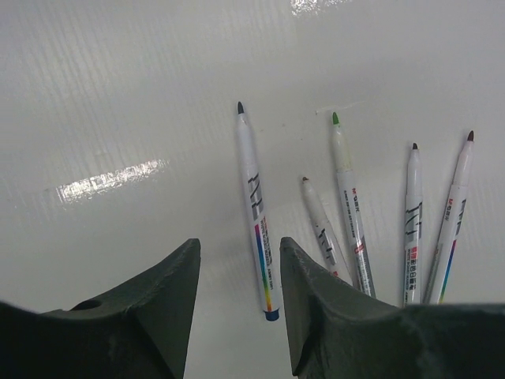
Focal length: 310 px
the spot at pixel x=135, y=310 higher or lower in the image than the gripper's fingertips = lower
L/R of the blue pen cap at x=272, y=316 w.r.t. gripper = right
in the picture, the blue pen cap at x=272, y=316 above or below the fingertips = below
